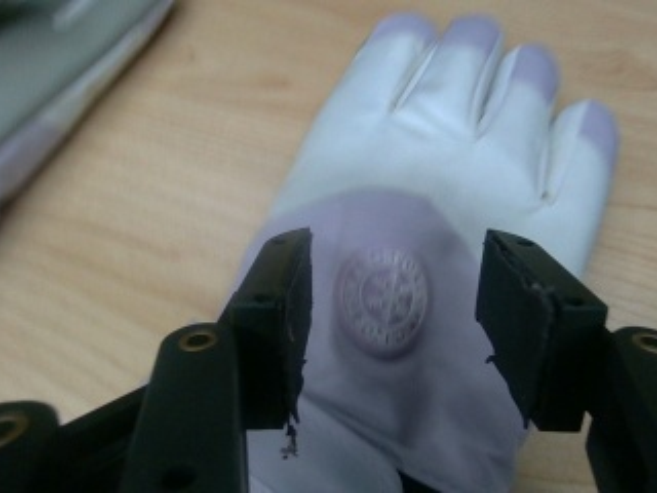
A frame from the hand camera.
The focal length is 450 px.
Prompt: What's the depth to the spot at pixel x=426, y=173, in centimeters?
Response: Roughly 13.4 centimeters.

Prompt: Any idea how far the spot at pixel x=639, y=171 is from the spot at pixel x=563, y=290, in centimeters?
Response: Straight line: 14.9 centimeters.

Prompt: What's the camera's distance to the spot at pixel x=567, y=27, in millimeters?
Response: Estimated at 216 millimeters.

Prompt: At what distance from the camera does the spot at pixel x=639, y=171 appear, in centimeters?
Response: 17.9 centimeters or so.

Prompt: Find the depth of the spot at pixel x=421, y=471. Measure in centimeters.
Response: About 9.6 centimeters.

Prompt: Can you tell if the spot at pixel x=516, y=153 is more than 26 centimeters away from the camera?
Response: No

